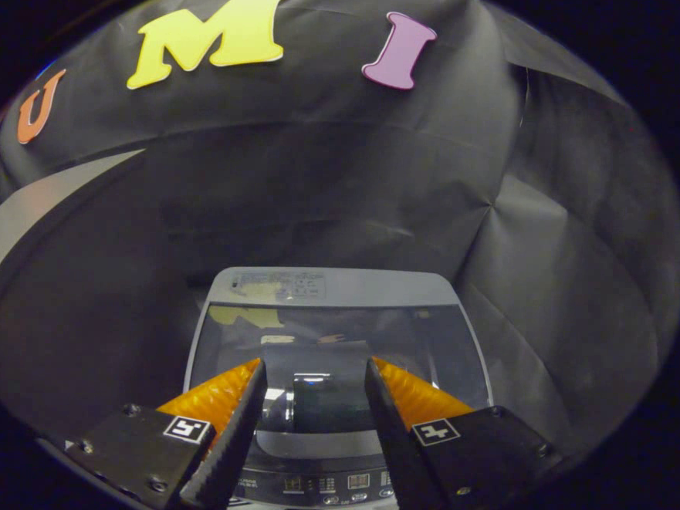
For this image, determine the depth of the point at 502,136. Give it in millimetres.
460
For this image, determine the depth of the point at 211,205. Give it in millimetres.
597
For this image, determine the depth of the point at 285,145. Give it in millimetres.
524
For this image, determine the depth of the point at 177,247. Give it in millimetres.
673
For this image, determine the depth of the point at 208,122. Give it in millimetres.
412
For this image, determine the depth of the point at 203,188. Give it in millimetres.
548
